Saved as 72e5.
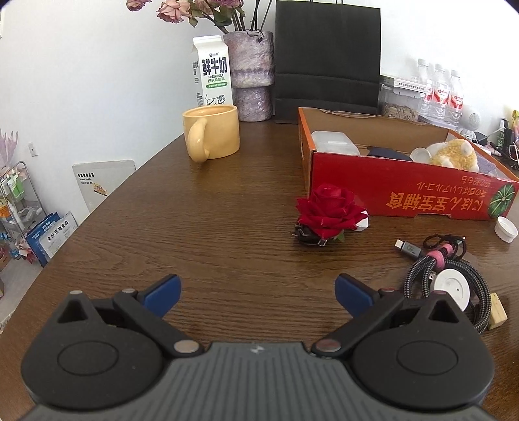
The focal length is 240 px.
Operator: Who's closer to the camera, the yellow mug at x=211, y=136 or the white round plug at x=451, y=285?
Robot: the white round plug
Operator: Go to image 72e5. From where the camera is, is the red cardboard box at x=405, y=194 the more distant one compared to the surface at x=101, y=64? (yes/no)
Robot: no
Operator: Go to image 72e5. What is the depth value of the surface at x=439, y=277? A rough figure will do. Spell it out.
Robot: six inches
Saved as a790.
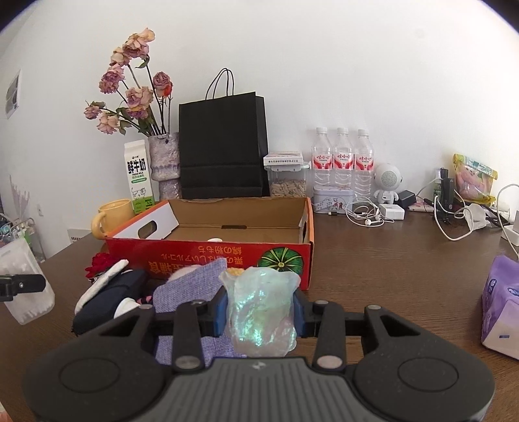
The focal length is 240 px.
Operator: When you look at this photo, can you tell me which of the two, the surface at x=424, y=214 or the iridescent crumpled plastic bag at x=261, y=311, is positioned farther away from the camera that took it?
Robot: the surface at x=424, y=214
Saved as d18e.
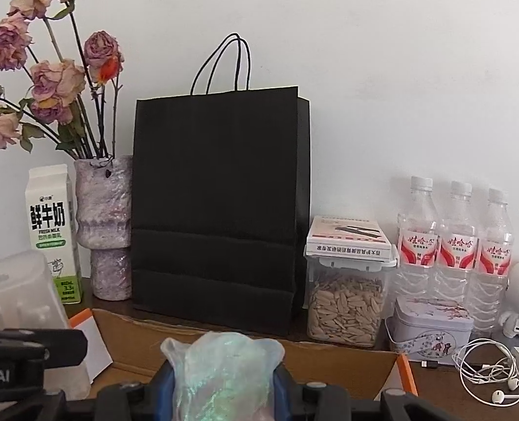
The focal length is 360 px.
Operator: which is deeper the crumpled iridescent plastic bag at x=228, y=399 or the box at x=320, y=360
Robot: the box
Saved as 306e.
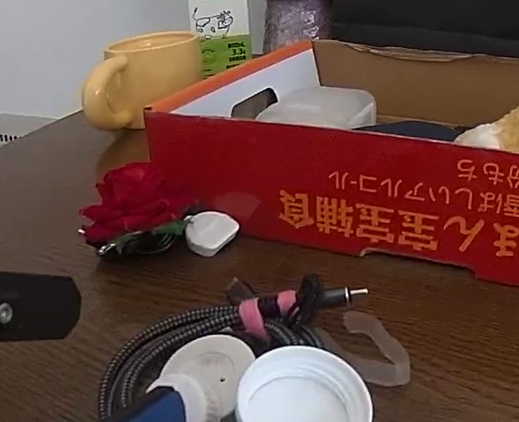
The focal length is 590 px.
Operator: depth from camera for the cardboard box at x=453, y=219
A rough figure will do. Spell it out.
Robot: ten inches
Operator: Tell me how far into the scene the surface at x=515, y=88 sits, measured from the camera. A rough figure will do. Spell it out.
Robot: seventeen inches
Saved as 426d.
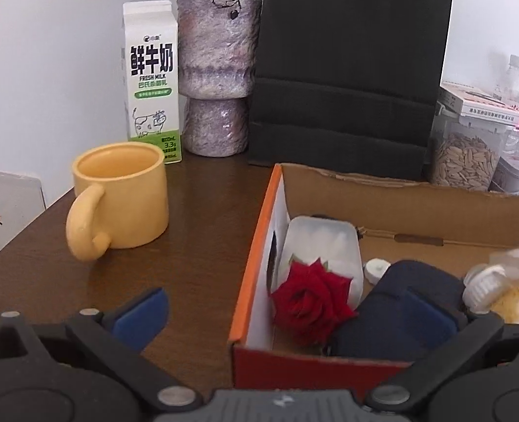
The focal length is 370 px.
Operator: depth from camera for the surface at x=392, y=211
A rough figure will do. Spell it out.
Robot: fourteen inches
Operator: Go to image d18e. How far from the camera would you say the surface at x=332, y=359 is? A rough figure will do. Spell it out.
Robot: twelve inches
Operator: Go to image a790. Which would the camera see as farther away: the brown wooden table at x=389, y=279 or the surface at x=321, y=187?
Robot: the surface at x=321, y=187
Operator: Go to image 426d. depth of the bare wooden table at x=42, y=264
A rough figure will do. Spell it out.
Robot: twelve inches
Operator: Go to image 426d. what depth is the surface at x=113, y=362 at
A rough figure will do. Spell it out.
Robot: three inches
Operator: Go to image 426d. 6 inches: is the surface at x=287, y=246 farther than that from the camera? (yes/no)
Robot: yes
